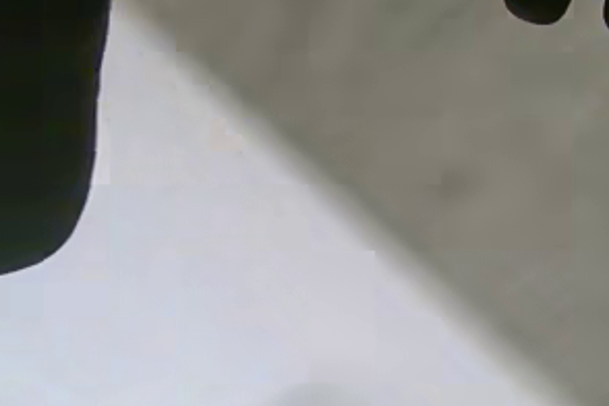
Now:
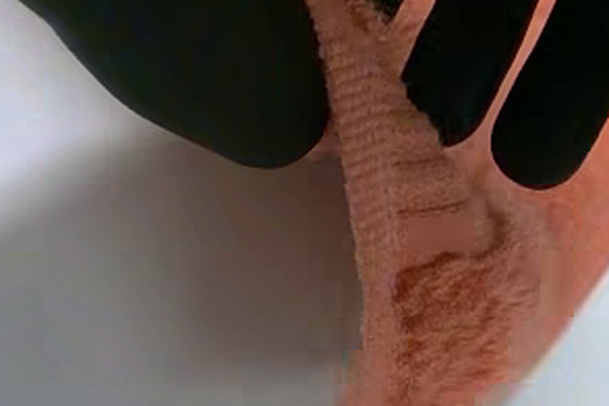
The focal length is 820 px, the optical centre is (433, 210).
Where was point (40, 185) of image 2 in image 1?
out of view
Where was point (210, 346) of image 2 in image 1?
out of view
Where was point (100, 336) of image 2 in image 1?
out of view
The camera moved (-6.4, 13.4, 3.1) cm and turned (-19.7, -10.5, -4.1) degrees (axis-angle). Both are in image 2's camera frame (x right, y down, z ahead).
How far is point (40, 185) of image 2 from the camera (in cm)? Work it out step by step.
In image 1: out of view, so can't triangulate
Depth ≈ 15.0 cm
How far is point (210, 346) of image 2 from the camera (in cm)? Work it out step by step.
In image 1: out of view, so can't triangulate
Depth ≈ 15.2 cm
